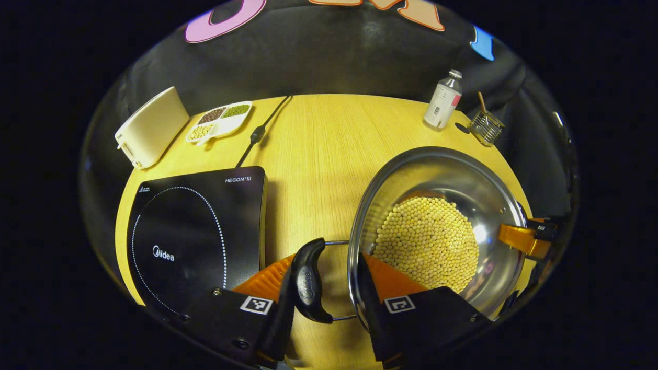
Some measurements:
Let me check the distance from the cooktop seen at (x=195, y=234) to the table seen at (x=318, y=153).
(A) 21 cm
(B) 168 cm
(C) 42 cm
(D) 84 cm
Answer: (A) 21 cm
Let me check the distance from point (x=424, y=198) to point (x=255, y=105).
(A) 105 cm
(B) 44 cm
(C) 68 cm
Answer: (B) 44 cm
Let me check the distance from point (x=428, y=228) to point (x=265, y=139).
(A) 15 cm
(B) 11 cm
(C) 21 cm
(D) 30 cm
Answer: (D) 30 cm
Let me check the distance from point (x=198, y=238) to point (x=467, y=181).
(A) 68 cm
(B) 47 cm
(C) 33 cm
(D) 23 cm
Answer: (C) 33 cm
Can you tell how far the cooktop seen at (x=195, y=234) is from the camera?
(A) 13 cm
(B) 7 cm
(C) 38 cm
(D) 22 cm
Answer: (A) 13 cm
